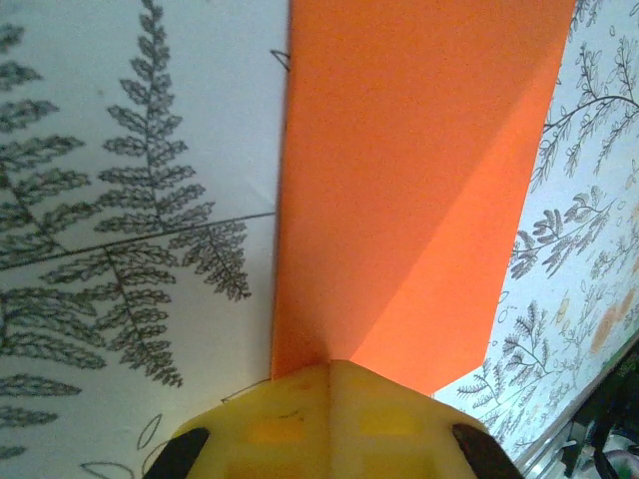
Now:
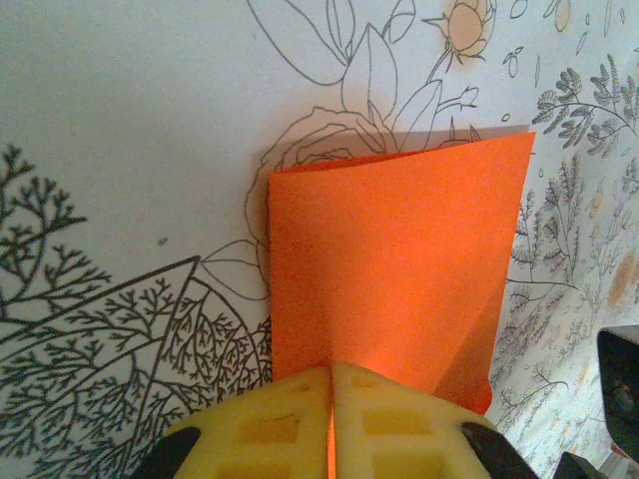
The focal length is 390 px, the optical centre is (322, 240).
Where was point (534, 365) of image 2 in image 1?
[621, 40]
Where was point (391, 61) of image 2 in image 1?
out of view
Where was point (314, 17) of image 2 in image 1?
out of view
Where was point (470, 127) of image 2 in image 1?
out of view
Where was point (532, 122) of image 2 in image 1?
out of view
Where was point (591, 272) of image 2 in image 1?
out of view
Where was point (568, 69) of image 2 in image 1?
out of view
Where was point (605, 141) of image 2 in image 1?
out of view
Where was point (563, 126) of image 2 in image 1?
out of view
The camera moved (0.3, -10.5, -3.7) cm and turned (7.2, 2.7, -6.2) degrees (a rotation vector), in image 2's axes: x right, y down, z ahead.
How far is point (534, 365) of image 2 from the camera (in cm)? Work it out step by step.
Same point in image 1: (621, 40)
Lens distortion: small
Corrected for the turn = (621, 40) rotated by (-7.2, -2.7, 6.2) degrees = (595, 133)
Disparity in y = 133 - 365 = -232 px
Pixels from centre = 133 - 240 = -107 px
Depth = (focal length × move down - pixels from centre × move ahead) / disparity = (390 × (-10.5) - (-107) × (-3.7)) / (-232) = (-4095 - 395.9) / (-232) = -4490.9 / (-232) = 19.4 cm
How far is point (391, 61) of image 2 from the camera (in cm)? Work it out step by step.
Same point in image 1: out of view, so can't triangulate
Depth by eye ≈ 7.9 cm
